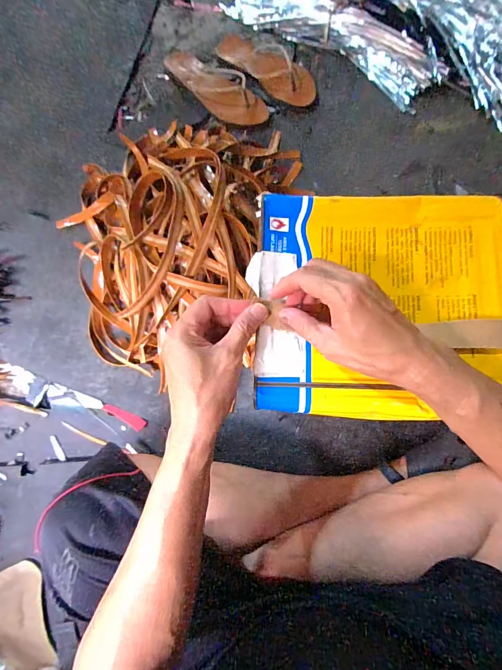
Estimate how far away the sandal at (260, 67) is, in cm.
70.4
